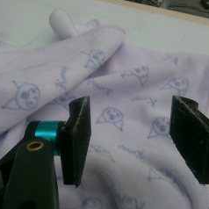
Query: The cloth at 123,87 or the spot at pixel 112,188: which one is farther away from the camera?
[1] the cloth at 123,87
[2] the spot at pixel 112,188
Result: [1] the cloth at 123,87
Query: How far is it from the cloth at 123,87 over to the spot at pixel 134,15?
[1] 202 mm
[2] 122 mm
Result: [1] 202 mm
Query: What is the depth value of the spot at pixel 95,116?
[1] 199 mm
[2] 429 mm
[3] 92 mm
[4] 927 mm
Result: [1] 199 mm
Query: Work out how much farther the spot at pixel 134,15 lies from the camera than the spot at pixel 74,146 does.
[1] 270 mm
[2] 176 mm
Result: [1] 270 mm
